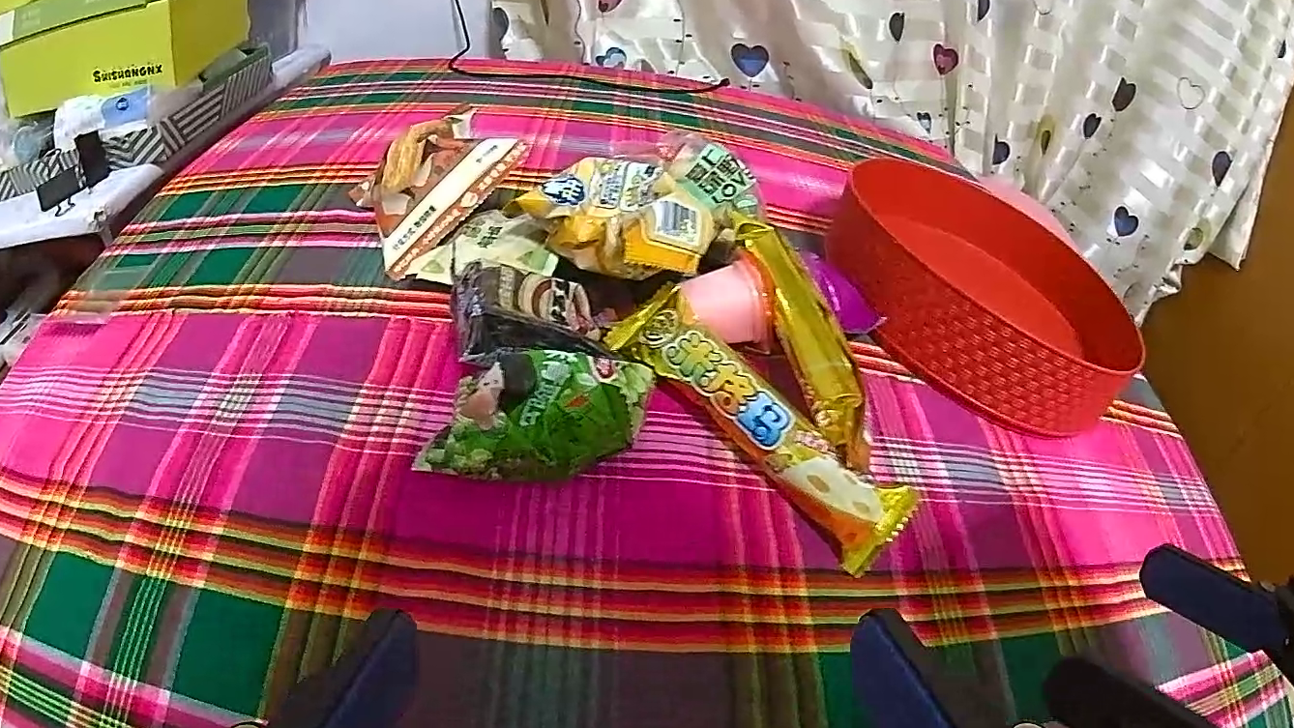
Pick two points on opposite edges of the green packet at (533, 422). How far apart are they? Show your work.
True size ≈ 4.3 cm
Opposite edges: (530, 479), (538, 350)
Apparent size = √((538 - 530)² + (479 - 350)²) = 129 px
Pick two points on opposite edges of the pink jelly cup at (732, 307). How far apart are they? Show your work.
True size ≈ 3.3 cm
Opposite edges: (715, 271), (749, 341)
Apparent size = √((749 - 715)² + (341 - 271)²) = 78 px
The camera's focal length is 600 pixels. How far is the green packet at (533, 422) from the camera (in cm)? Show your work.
Depth = focal length × true size / apparent size = 600 × 4.3 / 129 = 20.0 cm
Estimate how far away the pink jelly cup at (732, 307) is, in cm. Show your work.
Depth = focal length × true size / apparent size = 600 × 3.3 / 78 = 25.4 cm
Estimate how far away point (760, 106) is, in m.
0.544
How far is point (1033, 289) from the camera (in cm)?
36.4
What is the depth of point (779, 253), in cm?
23.8
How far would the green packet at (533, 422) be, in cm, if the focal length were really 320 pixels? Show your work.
Depth = focal length × true size / apparent size = 320 × 4.3 / 129 = 10.7 cm
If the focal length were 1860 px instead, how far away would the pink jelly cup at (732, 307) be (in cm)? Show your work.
Depth = focal length × true size / apparent size = 1860 × 3.3 / 78 = 78.7 cm
